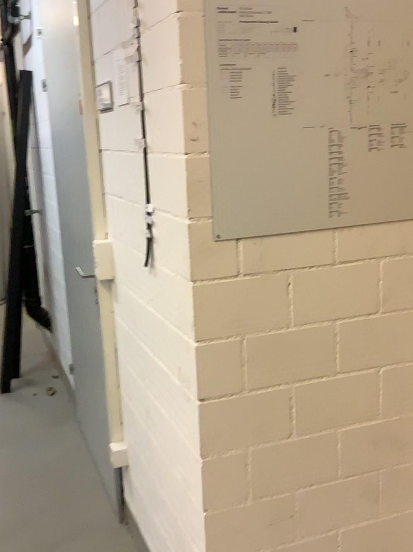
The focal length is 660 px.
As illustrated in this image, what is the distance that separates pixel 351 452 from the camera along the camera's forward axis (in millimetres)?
1804

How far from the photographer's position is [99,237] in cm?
231

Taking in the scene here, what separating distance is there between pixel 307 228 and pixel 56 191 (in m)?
1.84

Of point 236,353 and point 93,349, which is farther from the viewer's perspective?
point 93,349

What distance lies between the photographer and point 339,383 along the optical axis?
1.75 meters

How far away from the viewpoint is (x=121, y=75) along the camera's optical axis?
1897mm

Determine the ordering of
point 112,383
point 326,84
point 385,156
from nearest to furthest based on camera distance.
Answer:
1. point 326,84
2. point 385,156
3. point 112,383

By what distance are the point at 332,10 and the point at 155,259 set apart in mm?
745

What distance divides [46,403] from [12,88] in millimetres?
1897

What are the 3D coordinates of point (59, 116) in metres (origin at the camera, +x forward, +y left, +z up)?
(2.90, 0.65, 0.70)

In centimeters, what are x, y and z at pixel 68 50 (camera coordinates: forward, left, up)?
(264, 55, 90)

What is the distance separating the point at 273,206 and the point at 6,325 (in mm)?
2991

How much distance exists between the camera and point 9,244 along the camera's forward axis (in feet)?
13.4

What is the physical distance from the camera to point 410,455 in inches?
74.0

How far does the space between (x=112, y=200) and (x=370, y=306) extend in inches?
35.4

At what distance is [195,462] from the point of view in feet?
5.31

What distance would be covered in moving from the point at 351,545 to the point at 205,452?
22.5 inches

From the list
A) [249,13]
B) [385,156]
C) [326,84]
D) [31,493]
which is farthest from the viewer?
[31,493]

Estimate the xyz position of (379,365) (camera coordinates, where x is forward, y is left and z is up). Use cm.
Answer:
(179, -46, -24)

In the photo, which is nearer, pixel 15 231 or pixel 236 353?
pixel 236 353

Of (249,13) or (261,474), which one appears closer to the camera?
(249,13)

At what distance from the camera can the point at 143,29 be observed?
63.3 inches

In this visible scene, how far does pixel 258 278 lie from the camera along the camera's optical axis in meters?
1.60
